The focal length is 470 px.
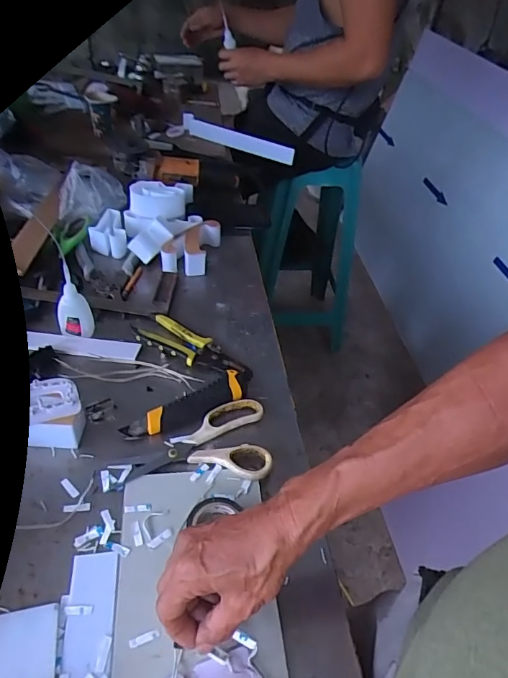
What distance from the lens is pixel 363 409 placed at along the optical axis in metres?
1.61

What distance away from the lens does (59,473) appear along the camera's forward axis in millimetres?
493

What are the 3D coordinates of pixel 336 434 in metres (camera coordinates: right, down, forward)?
(0.264, 0.306, 1.504)

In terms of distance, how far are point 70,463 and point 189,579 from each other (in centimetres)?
22.7

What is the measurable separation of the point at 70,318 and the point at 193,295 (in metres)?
0.19

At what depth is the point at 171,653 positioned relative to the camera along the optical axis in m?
0.38

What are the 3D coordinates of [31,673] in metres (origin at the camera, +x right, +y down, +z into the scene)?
(-0.172, 0.258, 0.362)

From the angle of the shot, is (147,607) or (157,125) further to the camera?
(157,125)

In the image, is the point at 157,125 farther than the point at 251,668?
Yes

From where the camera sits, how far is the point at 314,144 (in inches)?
48.61

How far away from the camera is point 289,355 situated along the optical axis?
1.84 m

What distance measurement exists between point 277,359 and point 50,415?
0.976ft

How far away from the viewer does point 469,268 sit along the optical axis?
5.358 ft

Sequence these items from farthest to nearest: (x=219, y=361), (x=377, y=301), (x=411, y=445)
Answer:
(x=377, y=301)
(x=219, y=361)
(x=411, y=445)

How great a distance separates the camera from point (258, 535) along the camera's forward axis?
34.4cm

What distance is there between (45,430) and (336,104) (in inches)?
41.50

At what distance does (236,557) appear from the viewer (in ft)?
1.11

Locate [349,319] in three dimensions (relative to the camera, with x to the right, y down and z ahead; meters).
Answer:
(0.377, -0.078, 1.855)

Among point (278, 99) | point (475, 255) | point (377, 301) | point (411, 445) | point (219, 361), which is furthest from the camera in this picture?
point (377, 301)

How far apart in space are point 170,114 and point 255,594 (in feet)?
4.31

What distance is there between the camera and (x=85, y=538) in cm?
44.4

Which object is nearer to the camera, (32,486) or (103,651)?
(103,651)

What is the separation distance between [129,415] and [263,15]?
1.24 metres
